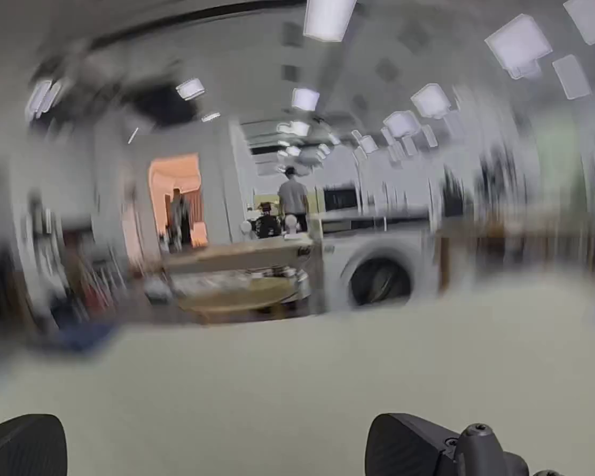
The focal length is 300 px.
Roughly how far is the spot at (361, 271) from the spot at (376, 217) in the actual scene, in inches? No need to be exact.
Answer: 11 inches
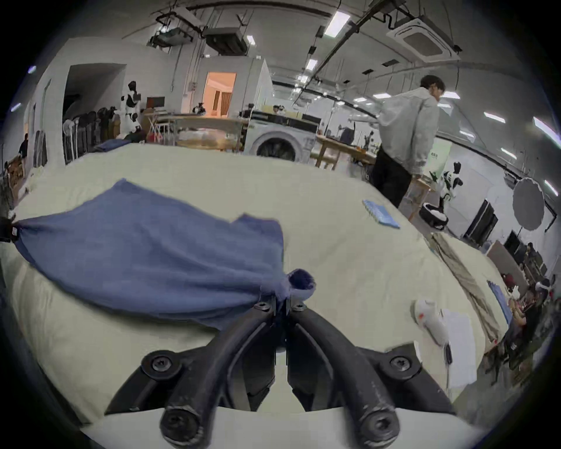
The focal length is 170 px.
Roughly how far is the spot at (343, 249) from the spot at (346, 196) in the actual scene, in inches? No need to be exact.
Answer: 15 inches
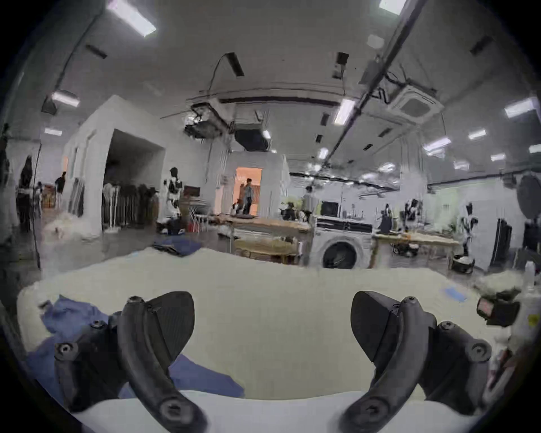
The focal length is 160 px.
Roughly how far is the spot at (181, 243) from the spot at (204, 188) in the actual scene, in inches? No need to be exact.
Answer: 221 inches
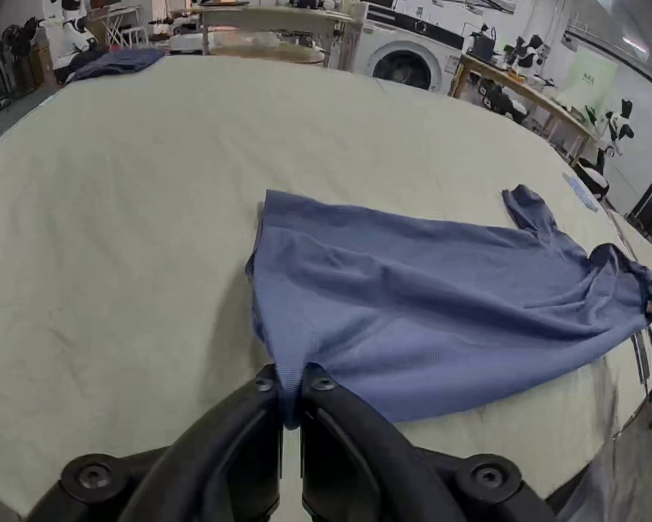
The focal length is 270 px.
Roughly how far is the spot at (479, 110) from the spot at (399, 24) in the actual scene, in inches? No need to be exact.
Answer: 25 inches
